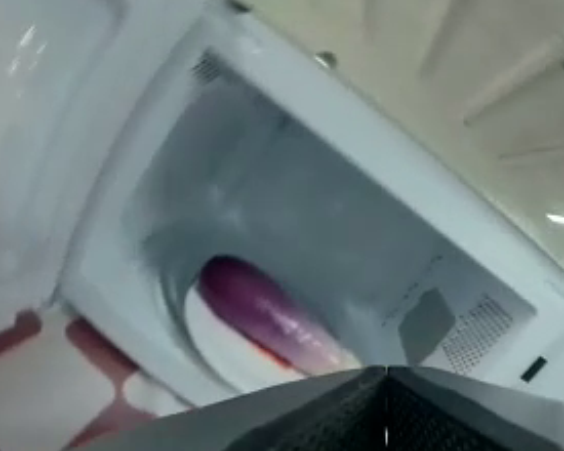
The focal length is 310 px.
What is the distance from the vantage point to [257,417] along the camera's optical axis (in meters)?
0.072

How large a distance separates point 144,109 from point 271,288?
158mm

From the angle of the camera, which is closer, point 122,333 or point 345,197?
point 122,333

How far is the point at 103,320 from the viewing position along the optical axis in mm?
225

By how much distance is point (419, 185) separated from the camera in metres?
0.157

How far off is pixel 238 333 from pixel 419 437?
0.188 m

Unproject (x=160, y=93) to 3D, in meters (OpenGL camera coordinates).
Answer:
(-0.073, 0.075, -0.177)

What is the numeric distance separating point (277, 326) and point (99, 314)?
0.133 metres

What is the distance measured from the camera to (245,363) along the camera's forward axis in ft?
0.776

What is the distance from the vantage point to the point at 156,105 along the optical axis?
181 millimetres

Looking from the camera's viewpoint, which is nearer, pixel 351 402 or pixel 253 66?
pixel 351 402

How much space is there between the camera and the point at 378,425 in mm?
93

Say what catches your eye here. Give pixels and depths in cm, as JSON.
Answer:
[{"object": "purple eggplant", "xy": [263, 314], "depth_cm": 24.3}]

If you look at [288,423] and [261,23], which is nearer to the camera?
[288,423]

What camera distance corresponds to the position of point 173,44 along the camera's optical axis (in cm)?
15.8

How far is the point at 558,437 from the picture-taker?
0.039 meters

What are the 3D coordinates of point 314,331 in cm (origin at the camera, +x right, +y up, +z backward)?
(2.4, -8.7, -25.1)

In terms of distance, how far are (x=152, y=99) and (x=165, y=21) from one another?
4.6 cm
